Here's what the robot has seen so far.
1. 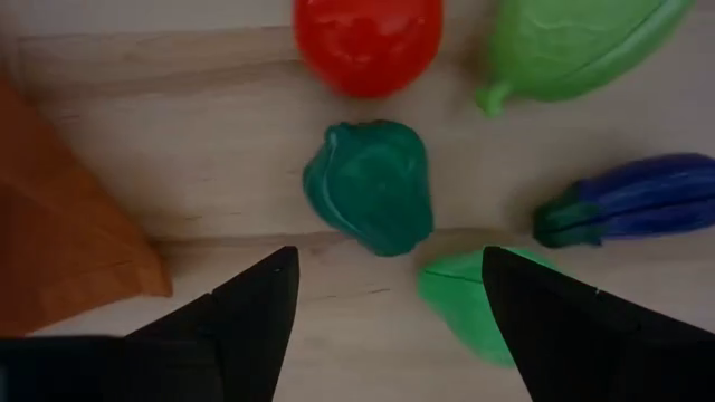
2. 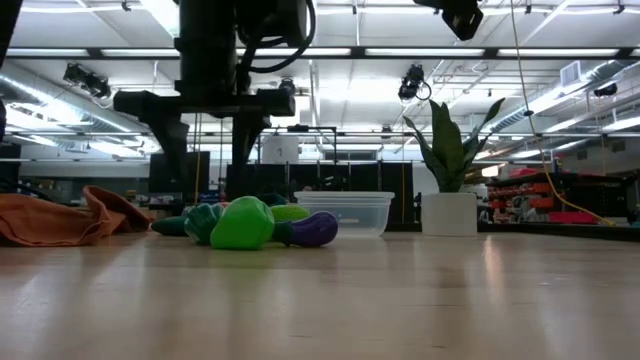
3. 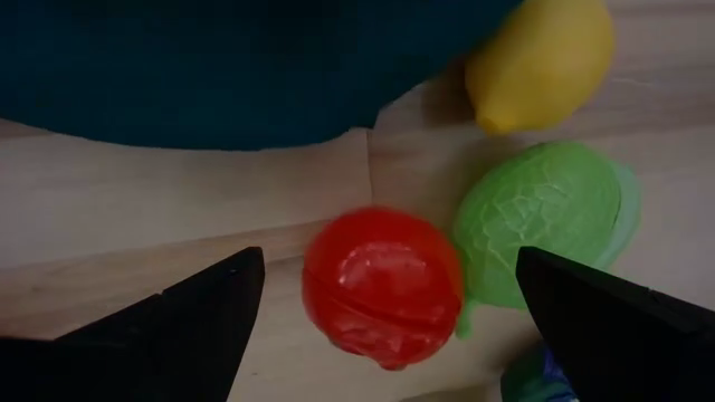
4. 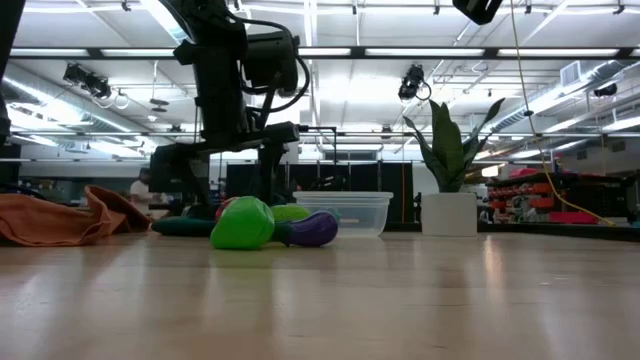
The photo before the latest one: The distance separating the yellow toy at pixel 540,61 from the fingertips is 0.07 meters.
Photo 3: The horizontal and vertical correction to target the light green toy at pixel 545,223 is 0.05 meters to the right and 0.01 meters up.
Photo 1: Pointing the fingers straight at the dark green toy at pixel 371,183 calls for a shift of 0.01 meters to the left and 0.02 meters up.
